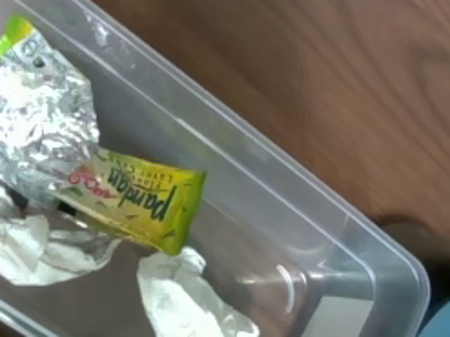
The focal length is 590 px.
1. How wide is the yellow-green wrapper at pixel (135, 195) from the gripper's point of view?
My estimate is 6.8 centimeters.
2. Range to the yellow-green wrapper at pixel (135, 195)?
32.1 centimeters or so.
